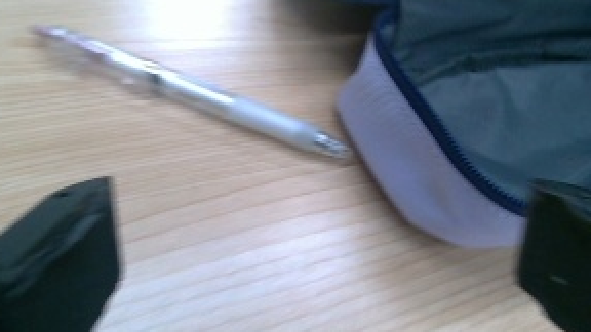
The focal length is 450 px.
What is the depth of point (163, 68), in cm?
19.0
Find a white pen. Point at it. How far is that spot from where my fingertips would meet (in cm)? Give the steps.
Where the fingertips would meet: at (312, 198), depth ~ 11.2 cm
White pen: at (239, 109), depth ~ 18.7 cm
Forward = object depth - fingertip depth = 18.7 - 11.2 = 7.5 cm
Right of the fingertips ~ -2.4 cm
Down from the fingertips ~ -3.6 cm
Total distance = sqrt(forward**2 + right**2 + down**2) = sqrt(7.5**2 + (-2.4)**2 + (-3.6)**2) = 8.7 cm
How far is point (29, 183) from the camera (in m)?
0.162
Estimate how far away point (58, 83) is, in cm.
18.8
